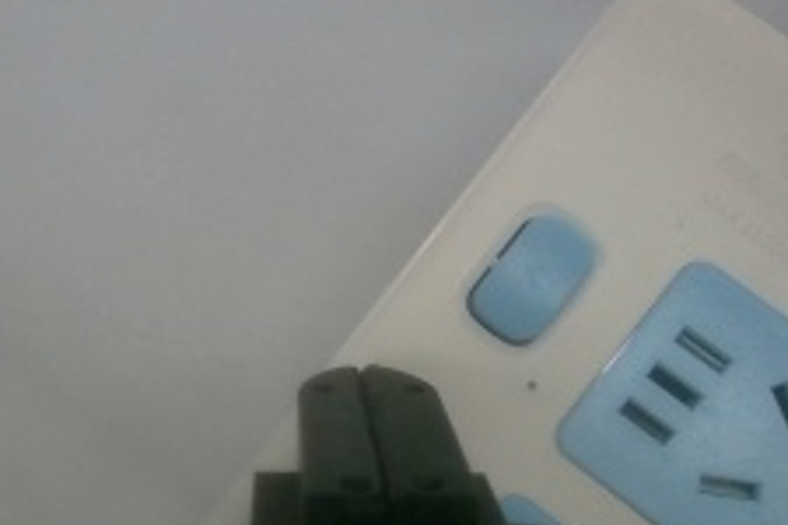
Prompt: What's the depth of the blue button at (523, 292) in this frame? (Unit: meters)
Response: 0.111

Prompt: How wide should I open the fingers to get around the blue button at (523, 292)? (Unit: meters)
Response: 0.011

Prompt: What's the real length of the blue button at (523, 292), longest dimension? (Unit: meters)
Response: 0.019

